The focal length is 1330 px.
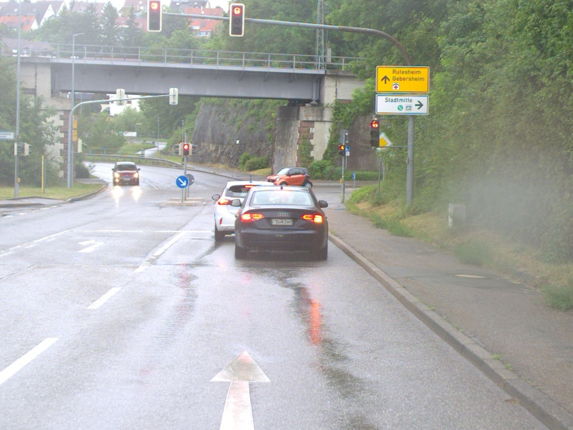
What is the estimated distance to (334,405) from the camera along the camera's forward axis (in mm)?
9266

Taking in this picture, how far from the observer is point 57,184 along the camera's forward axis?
7547cm

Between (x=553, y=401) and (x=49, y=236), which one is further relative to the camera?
(x=49, y=236)

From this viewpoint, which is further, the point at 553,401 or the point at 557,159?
the point at 557,159

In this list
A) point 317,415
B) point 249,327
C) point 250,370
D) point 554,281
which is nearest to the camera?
point 317,415

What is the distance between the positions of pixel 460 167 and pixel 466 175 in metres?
3.51

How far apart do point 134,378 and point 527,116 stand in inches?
645

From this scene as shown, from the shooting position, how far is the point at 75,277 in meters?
20.3

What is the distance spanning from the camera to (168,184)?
6010cm

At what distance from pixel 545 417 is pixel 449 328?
487 centimetres

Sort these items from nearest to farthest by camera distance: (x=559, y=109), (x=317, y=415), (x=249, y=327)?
(x=317, y=415) < (x=249, y=327) < (x=559, y=109)

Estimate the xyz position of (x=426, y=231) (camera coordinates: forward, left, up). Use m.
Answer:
(33.59, -3.54, -0.42)

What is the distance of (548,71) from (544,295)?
671 cm

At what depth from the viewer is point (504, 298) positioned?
56.1 feet

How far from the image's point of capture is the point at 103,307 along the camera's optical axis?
1611cm

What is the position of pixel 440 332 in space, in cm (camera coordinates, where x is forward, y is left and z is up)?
(1366, -157, -120)

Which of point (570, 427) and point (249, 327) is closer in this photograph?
point (570, 427)

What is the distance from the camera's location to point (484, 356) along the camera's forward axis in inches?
452

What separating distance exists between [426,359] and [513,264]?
1079 cm

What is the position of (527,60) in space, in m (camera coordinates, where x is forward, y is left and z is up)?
(26.76, -4.83, 3.08)

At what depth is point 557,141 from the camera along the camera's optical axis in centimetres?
2351

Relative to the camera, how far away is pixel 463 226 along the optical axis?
29.9m

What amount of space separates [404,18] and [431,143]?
1352 cm
